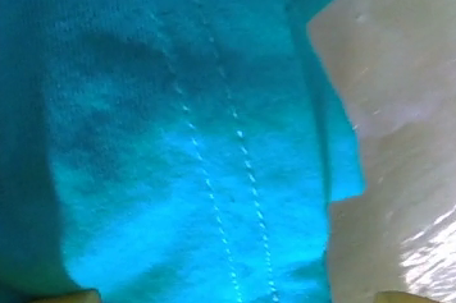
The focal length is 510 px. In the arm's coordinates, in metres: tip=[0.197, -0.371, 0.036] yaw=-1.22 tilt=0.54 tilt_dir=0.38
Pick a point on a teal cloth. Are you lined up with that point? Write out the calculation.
Teal cloth: pixel (77, 96)
Going straight down, the gripper lands at: (235, 285)
Error right in the image ≈ -0.024 m
Error up in the image ≈ 0.034 m
Image right, in the arm's axes = (cos(yaw), sin(yaw)) = (cos(-1.22), sin(-1.22)) = (0.344, -0.939)
Image up, in the arm's axes = (-sin(yaw), cos(yaw)) = (0.939, 0.344)
Move = error right * image right + error up * image up = -0.024 * (0.344, -0.939) + 0.034 * (0.939, 0.344) = (0.024, 0.034) m
New position = tip + move = (0.197, -0.371) + (0.024, 0.034) = (0.221, -0.337) m
Length of the move = sqrt(0.024^2 + 0.034^2) = 0.042 m
Lined up (within 0.02 m)? 0.042 >= 0.02, so no
